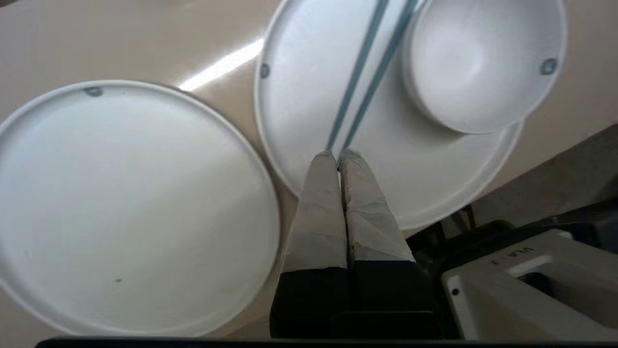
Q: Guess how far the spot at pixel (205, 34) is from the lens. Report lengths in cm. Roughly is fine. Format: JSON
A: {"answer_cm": 25}
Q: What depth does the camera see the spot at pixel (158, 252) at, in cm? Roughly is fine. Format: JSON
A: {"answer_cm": 29}
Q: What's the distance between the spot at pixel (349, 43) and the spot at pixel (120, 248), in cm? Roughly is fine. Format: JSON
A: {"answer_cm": 27}
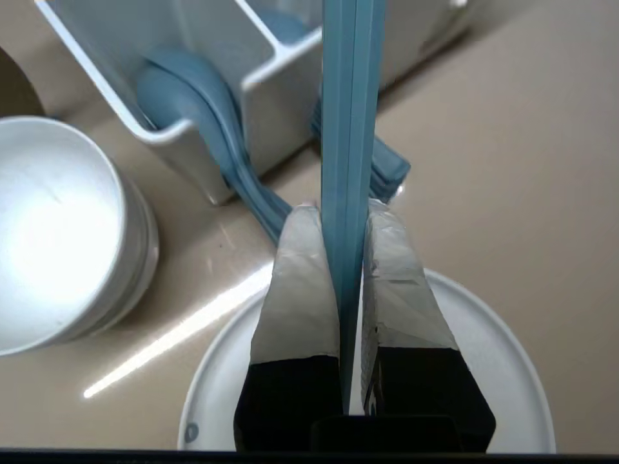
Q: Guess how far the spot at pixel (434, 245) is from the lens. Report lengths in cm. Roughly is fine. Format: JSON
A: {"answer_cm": 34}
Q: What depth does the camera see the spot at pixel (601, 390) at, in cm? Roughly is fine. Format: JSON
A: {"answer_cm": 32}
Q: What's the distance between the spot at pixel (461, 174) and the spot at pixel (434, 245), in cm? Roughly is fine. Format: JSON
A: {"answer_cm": 7}
